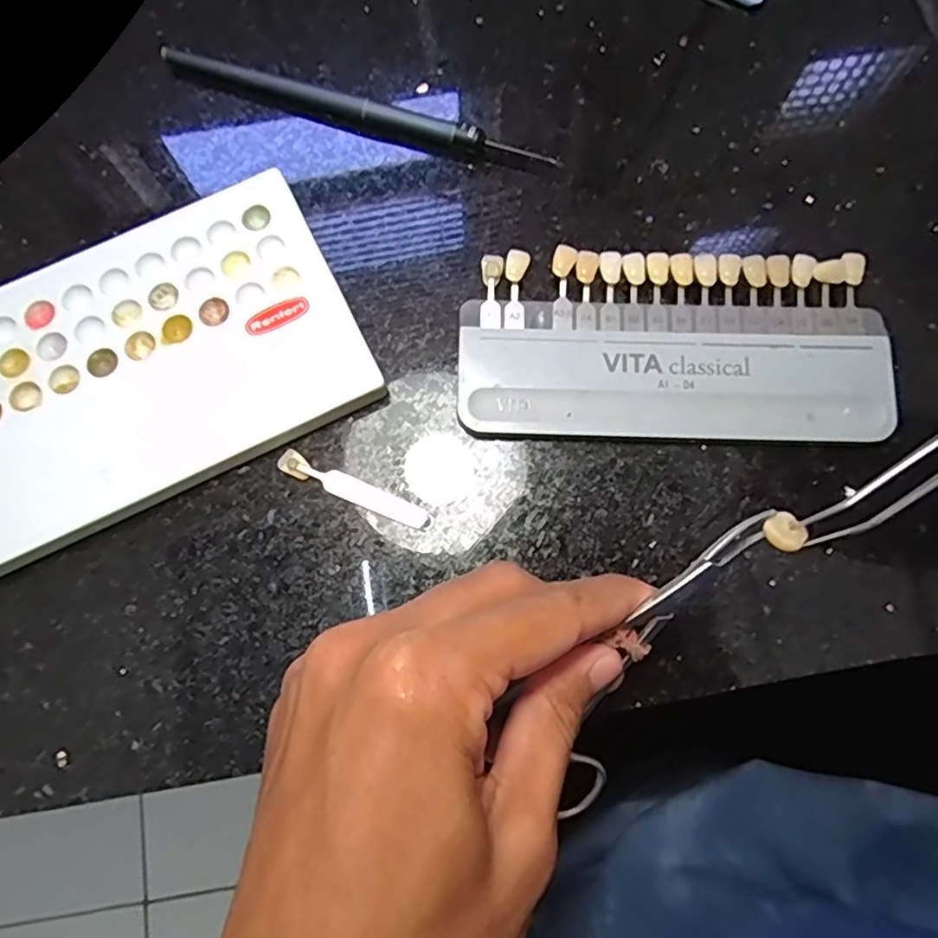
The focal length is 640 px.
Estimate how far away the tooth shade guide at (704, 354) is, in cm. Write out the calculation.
Endpoints: (458, 337), (891, 348)
Physical span ≈ 15.3 cm
Span in the image = sqrt((891 - 458)^2 + (348 - 337)^2) = 433 px
Distance from the camera = focal length * physical span / span in the image = 640 * 15.3 / 433 = 22.6 cm
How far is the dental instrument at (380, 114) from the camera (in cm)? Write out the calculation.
Endpoints: (163, 61), (559, 164)
Physical span ≈ 15.8 cm
Span in the image = sqrt((559 - 163)^2 + (164 - 61)^2) = 409 px
Distance from the camera = focal length * physical span / span in the image = 640 * 15.8 / 409 = 24.7 cm
